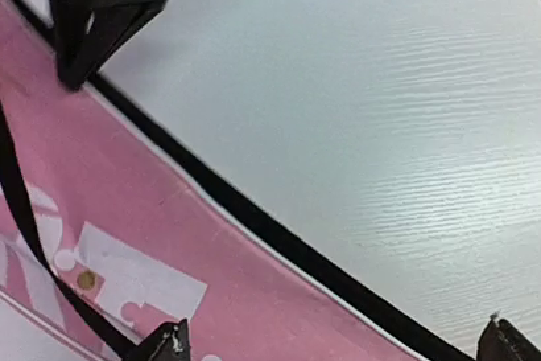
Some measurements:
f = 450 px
Moving the small brass rivet at (86, 279) away from the photo's centre by pulling: which side is the puller on, left or right? Answer: left
Taking the gripper as zero, is the small brass rivet at (86, 279)'s sideways error toward the camera's left or right? Answer: left
